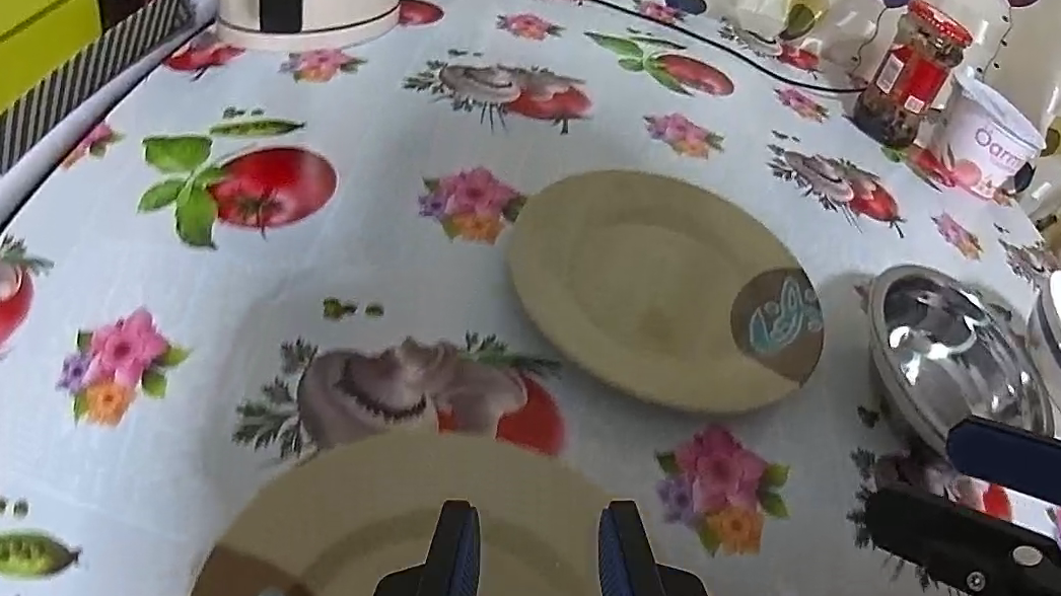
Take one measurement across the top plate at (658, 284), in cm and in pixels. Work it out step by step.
Real span ≈ 14.6 cm
Opposite edges: (520, 218), (814, 365)
Span in the image = sqrt((814 - 520)^2 + (365 - 218)^2) = 329 px
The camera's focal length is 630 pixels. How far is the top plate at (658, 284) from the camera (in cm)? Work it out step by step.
Depth = focal length * real span / span in the image = 630 * 14.6 / 329 = 28.0 cm
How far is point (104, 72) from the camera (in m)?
0.320
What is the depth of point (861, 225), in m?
0.371
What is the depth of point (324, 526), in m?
0.176
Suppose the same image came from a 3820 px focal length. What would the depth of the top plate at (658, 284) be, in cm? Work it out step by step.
Depth = focal length * real span / span in the image = 3820 * 14.6 / 329 = 169.5 cm
